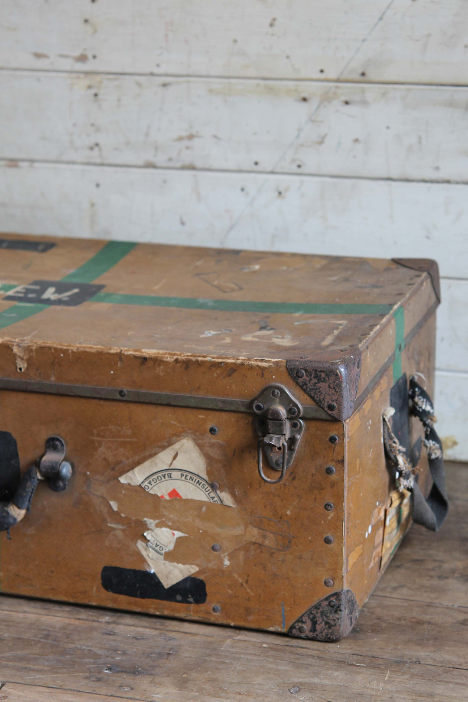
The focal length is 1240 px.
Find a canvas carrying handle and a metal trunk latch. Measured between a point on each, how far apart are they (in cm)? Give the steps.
Canvas carrying handle: at (435, 456), depth ≈ 153.3 cm
Metal trunk latch: at (277, 428), depth ≈ 130.1 cm
Gap in the image plane ≈ 20.8 cm
Depth gap = 153.3 − 130.1 = 23.2 cm
Total distance = √(gap in the image plane² + depth gap²) = √(20.8² + 23.2²) = 31.2 cm
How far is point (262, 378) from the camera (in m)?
1.31
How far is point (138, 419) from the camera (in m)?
1.36
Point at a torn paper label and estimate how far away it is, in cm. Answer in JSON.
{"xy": [177, 474], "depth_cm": 135.5}
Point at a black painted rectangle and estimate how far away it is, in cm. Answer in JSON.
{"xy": [151, 585], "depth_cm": 139.5}
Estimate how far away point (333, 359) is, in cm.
129.3
